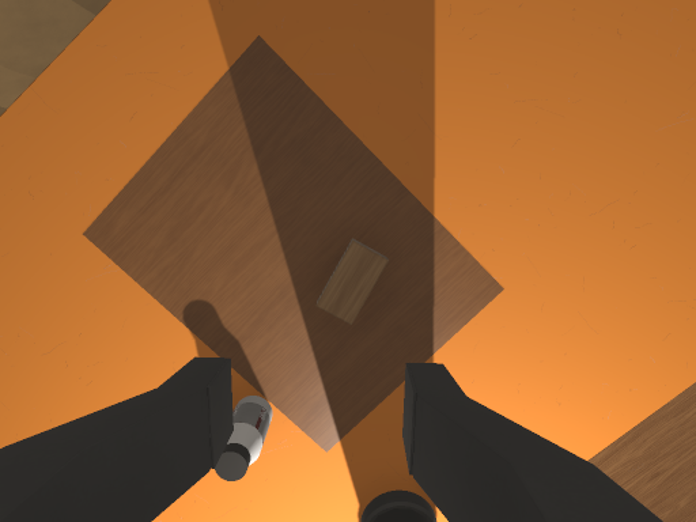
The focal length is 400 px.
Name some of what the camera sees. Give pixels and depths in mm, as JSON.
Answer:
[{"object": "bottle", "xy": [245, 438], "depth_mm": 384}, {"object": "block", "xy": [352, 282], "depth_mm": 408}]

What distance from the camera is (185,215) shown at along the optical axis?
419mm

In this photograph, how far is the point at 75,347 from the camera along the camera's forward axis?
444 mm

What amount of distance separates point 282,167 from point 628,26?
0.362 meters

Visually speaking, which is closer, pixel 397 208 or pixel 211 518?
pixel 397 208

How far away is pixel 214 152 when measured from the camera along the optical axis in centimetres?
40.9

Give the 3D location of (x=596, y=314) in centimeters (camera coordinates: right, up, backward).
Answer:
(26.8, -5.8, -43.7)

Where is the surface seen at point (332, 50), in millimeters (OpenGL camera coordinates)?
(-15, 204, -393)

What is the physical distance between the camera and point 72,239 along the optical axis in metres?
0.424

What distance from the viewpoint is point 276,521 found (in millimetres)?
480

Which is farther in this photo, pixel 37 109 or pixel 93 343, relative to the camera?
pixel 93 343

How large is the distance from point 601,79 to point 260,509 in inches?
23.36

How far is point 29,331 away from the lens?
44.1cm

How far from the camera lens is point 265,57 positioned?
39.4cm

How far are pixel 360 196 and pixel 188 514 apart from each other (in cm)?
42.3

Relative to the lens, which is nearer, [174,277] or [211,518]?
[174,277]

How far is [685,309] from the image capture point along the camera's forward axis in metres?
0.436
